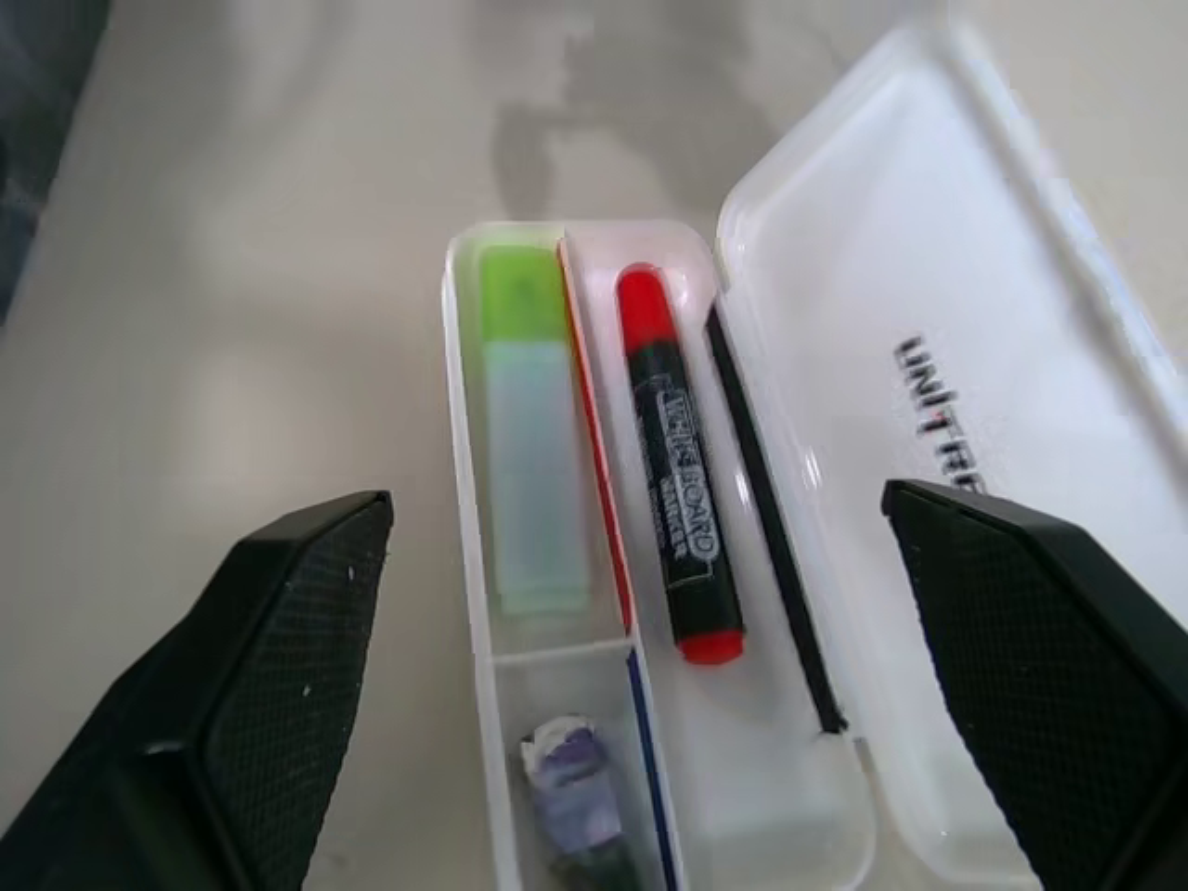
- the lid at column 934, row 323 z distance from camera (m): 0.182
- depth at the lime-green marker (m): 0.217
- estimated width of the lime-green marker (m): 0.026
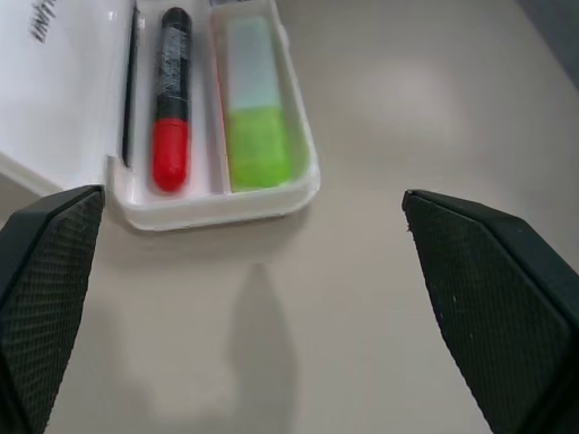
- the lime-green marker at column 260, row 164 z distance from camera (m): 0.182
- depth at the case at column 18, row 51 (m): 0.167
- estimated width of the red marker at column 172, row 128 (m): 0.015
